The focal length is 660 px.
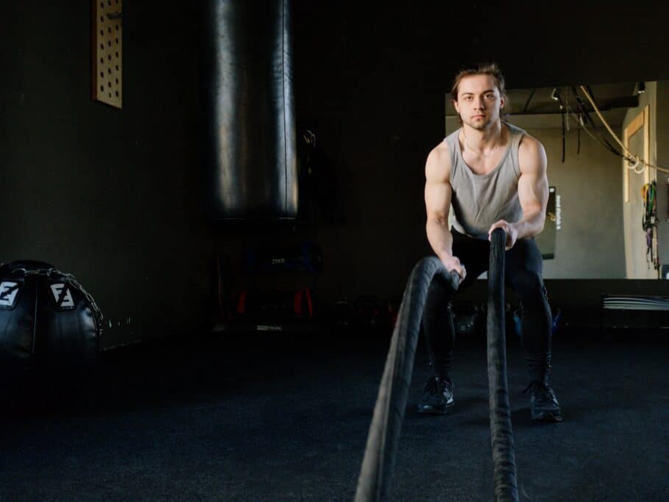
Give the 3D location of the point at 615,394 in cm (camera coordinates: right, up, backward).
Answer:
(109, -56, -259)

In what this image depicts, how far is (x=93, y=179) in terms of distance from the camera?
3557 millimetres

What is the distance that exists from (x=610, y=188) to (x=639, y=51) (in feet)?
3.70

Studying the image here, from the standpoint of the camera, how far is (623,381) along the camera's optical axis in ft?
9.31

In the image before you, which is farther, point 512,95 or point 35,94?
point 512,95

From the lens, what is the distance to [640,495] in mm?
1517

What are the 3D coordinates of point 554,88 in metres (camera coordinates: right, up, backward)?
(1.55, 1.14, -4.68)

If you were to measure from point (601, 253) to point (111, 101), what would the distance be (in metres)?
3.60

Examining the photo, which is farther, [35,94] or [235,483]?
[35,94]

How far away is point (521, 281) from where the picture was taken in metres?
2.18

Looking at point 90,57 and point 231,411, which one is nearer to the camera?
point 231,411

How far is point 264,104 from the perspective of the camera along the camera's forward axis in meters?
3.49

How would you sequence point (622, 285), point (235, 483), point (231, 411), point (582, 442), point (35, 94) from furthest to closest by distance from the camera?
point (622, 285) > point (35, 94) > point (231, 411) > point (582, 442) > point (235, 483)

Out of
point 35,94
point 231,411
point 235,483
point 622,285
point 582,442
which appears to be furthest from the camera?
point 622,285

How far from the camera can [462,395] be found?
260 cm

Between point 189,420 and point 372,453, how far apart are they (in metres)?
1.52

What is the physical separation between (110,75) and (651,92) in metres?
3.56

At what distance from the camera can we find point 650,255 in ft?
15.3

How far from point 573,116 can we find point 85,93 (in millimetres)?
3508

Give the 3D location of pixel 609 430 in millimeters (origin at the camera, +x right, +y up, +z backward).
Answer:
(859, -560, -2078)

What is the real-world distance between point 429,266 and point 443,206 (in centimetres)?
103

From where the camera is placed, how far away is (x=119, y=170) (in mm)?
3786

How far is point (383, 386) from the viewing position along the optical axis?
89cm
